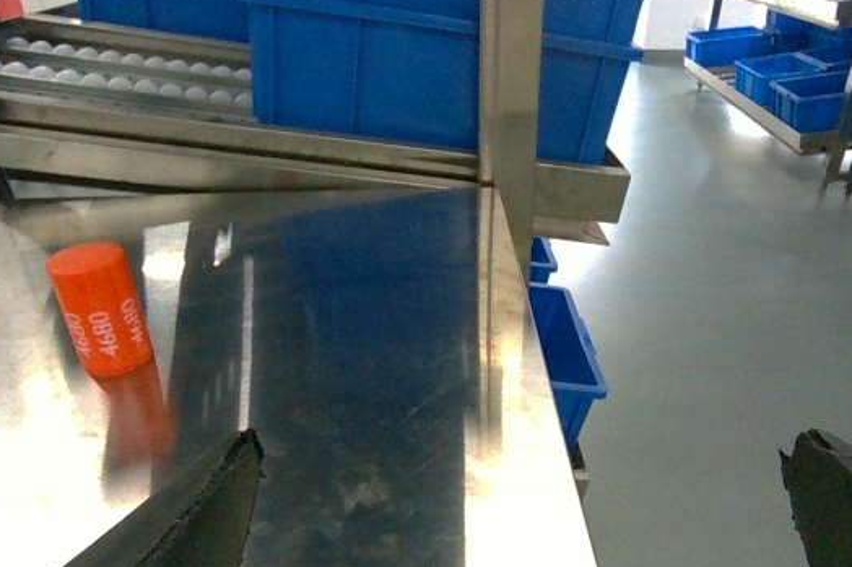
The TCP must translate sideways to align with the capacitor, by 24.8 centimetres to the left.
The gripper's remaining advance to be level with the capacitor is 28.4 centimetres.
